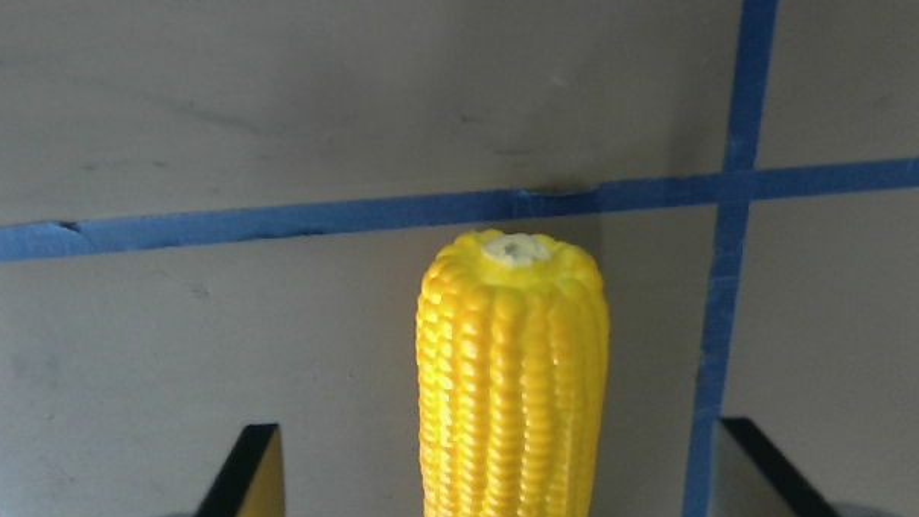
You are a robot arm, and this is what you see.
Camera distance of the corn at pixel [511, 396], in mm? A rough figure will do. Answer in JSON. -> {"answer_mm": 170}
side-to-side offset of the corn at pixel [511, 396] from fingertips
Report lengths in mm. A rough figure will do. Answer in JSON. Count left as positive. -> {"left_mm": -6}
